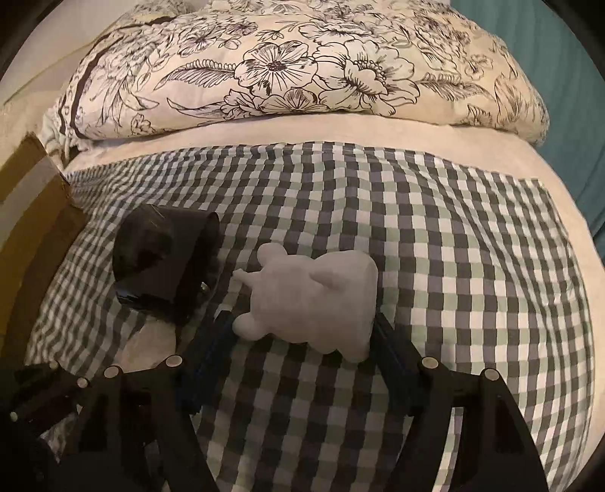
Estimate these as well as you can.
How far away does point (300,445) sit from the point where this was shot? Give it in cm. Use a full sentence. Point (300,445) appears at a camera distance of 8.4 centimeters.
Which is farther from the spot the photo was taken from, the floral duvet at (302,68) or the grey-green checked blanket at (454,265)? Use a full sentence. Depth comparison of the floral duvet at (302,68) and the grey-green checked blanket at (454,265): the farther is the floral duvet.
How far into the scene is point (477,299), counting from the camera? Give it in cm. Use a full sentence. The camera sees point (477,299) at a depth of 10.7 centimeters.
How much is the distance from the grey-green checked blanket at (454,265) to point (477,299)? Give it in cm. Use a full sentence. A straight line from the grey-green checked blanket at (454,265) to point (477,299) would be 2.6 centimeters long.
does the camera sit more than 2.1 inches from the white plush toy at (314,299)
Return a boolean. True
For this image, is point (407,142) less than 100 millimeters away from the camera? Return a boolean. False
